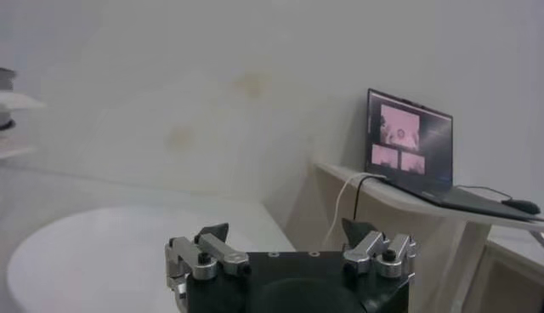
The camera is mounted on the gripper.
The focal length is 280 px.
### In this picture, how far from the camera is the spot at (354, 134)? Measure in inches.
Approximately 35.1 inches

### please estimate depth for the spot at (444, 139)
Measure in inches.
Approximately 37.2 inches

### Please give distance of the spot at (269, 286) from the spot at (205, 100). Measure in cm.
Approximately 65.1 centimeters

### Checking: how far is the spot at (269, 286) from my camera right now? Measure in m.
Approximately 0.136 meters

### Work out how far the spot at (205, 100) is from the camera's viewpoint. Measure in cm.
Approximately 72.4 centimeters

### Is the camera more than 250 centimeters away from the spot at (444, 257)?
No

